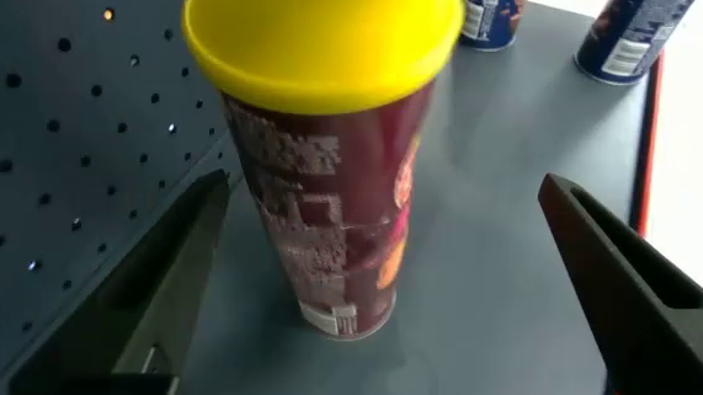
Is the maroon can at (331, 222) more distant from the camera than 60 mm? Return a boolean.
true
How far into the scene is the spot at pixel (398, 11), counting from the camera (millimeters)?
The image puts the spot at pixel (398, 11) at a depth of 93 mm.
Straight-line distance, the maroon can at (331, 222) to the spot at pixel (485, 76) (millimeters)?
The estimated distance from the spot at pixel (485, 76) to the maroon can at (331, 222) is 323 mm.
